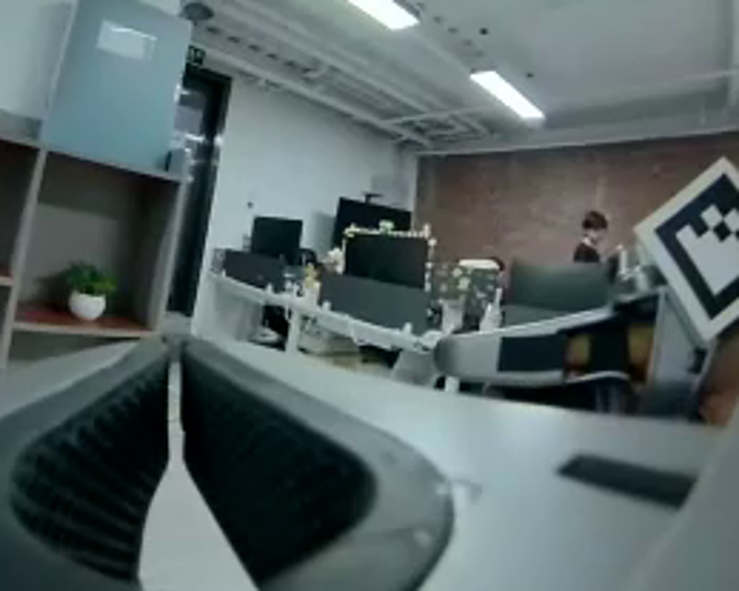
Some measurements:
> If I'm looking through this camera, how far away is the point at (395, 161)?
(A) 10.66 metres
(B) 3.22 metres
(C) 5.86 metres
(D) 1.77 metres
C
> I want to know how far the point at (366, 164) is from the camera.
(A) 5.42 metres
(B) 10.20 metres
A
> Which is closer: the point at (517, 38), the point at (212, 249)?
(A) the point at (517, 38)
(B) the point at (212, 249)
A
